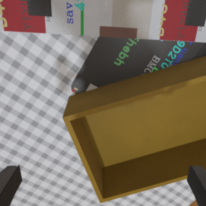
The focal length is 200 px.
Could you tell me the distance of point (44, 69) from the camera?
25.3 cm

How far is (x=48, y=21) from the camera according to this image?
230mm

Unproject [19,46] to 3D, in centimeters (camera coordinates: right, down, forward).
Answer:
(-9.9, -6.8, 24.2)

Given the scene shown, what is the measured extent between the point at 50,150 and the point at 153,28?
0.735 ft

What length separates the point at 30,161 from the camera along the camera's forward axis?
30.8cm

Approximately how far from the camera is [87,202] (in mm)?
348

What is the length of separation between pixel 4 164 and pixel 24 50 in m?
0.18

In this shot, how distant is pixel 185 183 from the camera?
1.120ft

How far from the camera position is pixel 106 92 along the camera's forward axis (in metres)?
0.24

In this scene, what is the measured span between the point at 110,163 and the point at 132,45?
0.18 m

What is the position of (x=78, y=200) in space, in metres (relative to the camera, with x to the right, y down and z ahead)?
(-0.042, 0.169, 0.345)

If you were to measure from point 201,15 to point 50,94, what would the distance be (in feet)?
0.70

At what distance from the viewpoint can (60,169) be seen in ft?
1.04

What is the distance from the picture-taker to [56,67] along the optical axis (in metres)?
0.25

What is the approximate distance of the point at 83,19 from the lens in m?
0.23

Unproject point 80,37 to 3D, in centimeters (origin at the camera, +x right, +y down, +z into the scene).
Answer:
(-2.7, -7.9, 24.0)
